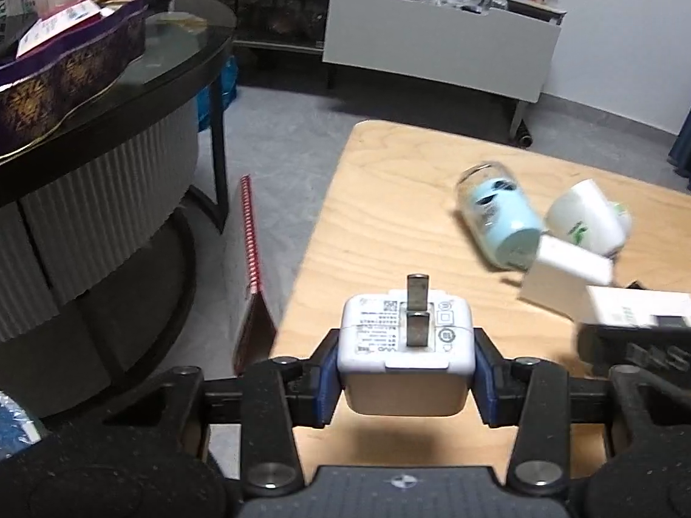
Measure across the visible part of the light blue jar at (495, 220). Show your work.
Real span ~ 4.0 cm
Edge pixels: (473, 235), (527, 199)
Span in the image = sqrt((527 - 473)**2 + (235 - 199)**2) = 65 px
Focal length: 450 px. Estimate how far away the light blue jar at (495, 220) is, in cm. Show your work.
Distance from the camera = focal length * real span / span in the image = 450 * 4.0 / 65 = 27.7 cm
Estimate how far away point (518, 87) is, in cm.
100.4
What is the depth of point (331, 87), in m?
1.237
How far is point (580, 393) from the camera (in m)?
0.092
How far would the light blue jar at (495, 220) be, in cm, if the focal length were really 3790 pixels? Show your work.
Distance from the camera = focal length * real span / span in the image = 3790 * 4.0 / 65 = 233.2 cm
